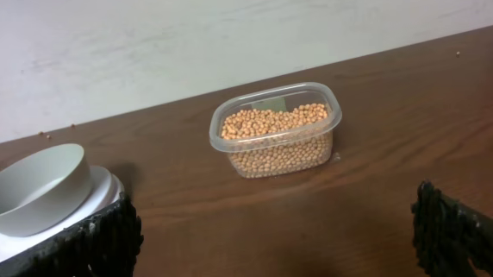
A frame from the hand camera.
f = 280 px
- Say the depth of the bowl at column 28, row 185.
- Roughly 351 millimetres.
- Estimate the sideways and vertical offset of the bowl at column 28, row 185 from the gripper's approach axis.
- Left by 308 millimetres / down by 149 millimetres.
